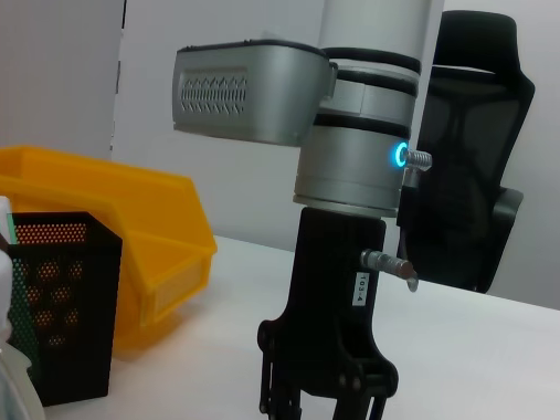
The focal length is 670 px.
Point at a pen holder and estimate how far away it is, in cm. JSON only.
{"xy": [65, 255], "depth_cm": 40.9}
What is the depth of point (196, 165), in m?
0.898
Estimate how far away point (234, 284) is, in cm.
70.7
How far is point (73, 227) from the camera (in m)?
0.482
